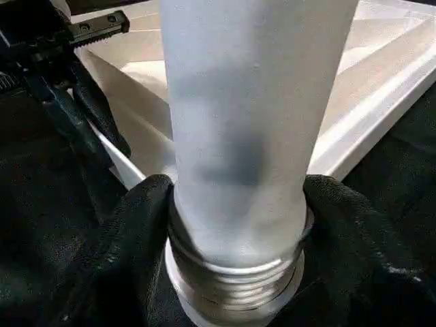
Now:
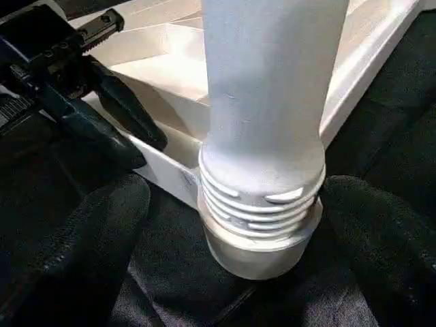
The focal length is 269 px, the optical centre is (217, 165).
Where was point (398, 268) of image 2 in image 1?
on the gripper
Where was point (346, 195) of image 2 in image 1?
on the gripper
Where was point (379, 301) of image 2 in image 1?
on the gripper
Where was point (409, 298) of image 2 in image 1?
on the gripper
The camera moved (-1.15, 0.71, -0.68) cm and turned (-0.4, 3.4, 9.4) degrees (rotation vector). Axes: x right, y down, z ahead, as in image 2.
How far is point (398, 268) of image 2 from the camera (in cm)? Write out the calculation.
Same point in image 1: it moves with the camera, so can't triangulate
Estimated depth ≈ 6.4 cm
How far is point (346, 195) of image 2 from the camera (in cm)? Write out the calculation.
Same point in image 1: it moves with the camera, so can't triangulate
Estimated depth ≈ 8.5 cm
